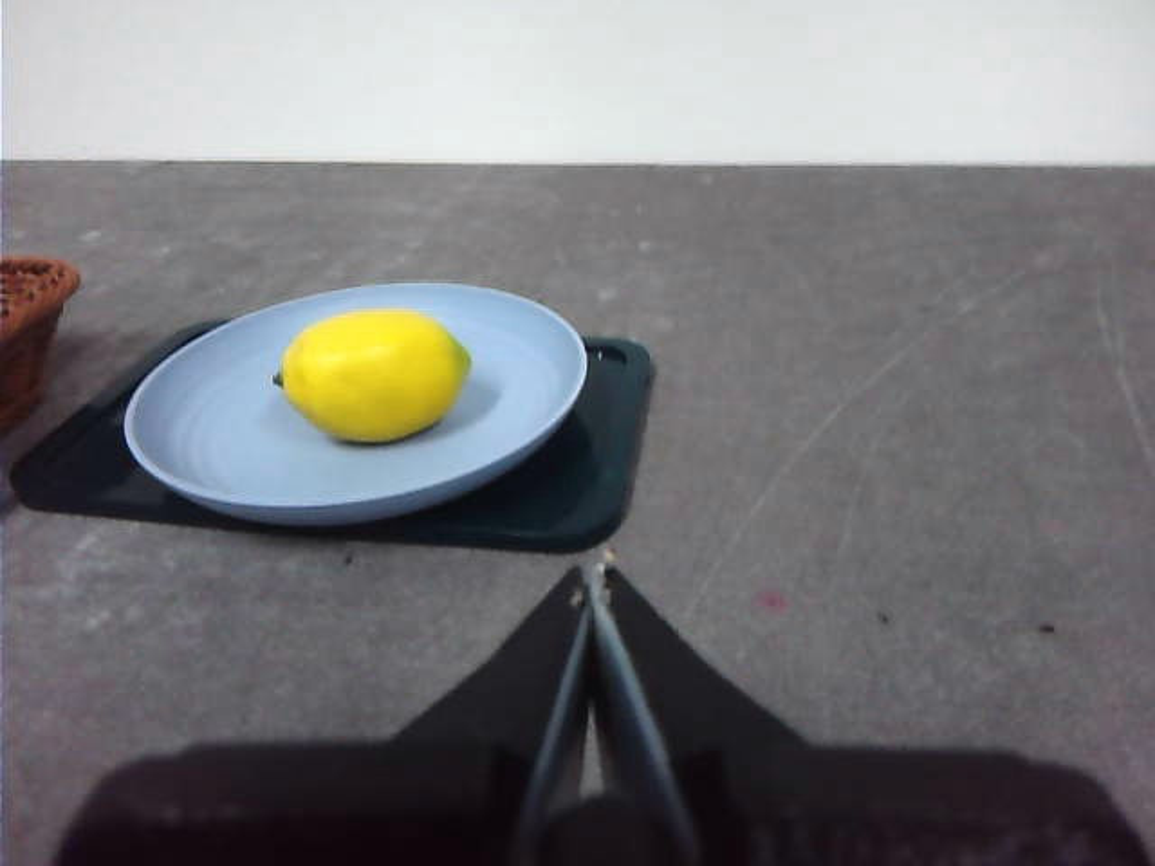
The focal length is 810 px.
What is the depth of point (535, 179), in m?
0.71
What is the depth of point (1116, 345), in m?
0.43
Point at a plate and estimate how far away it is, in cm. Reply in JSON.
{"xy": [524, 388], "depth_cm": 38.9}
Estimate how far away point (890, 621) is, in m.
0.28
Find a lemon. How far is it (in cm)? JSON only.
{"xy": [372, 372], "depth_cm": 33.1}
